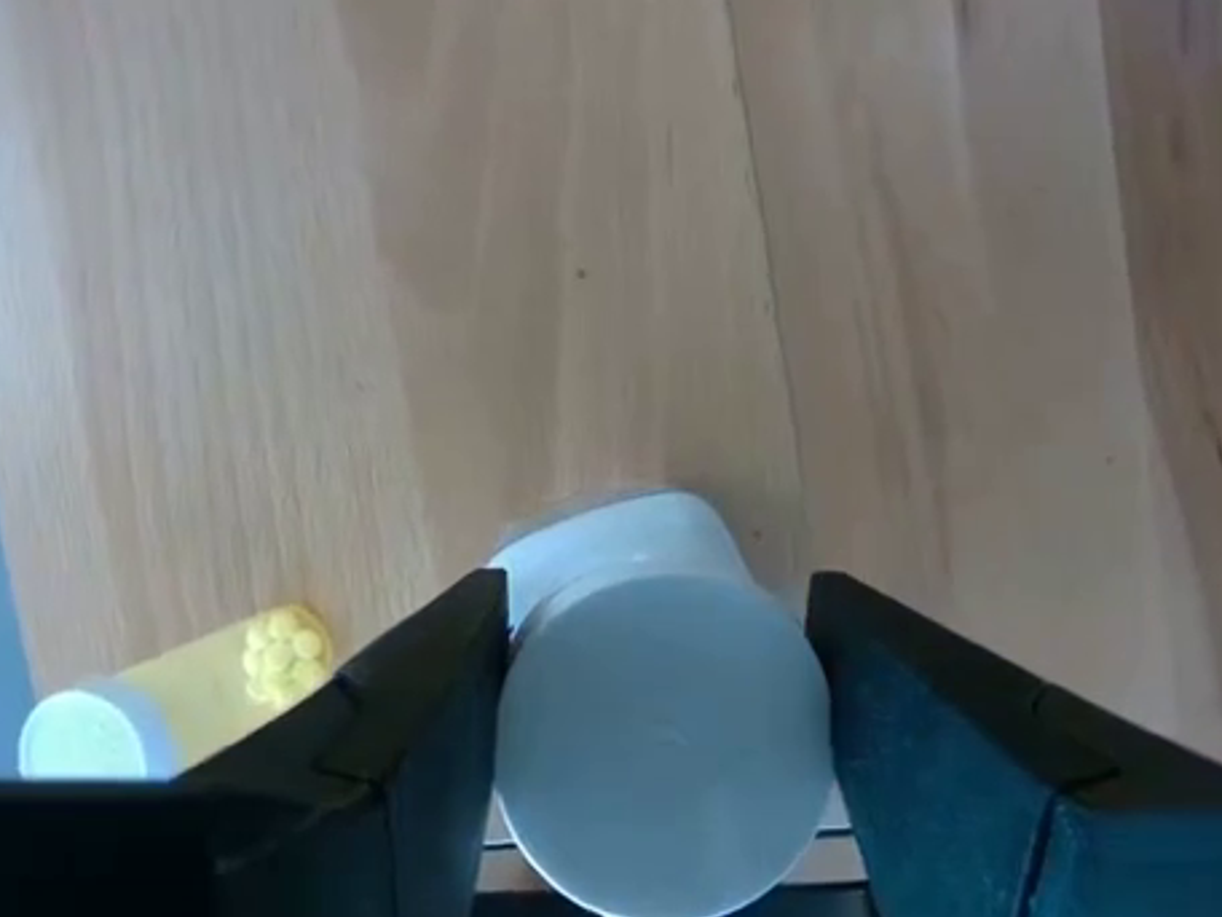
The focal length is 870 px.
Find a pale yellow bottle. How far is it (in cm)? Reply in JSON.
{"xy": [135, 725], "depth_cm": 13.6}
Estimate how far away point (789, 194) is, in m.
0.305
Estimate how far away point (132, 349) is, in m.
0.200
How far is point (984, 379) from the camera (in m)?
0.297
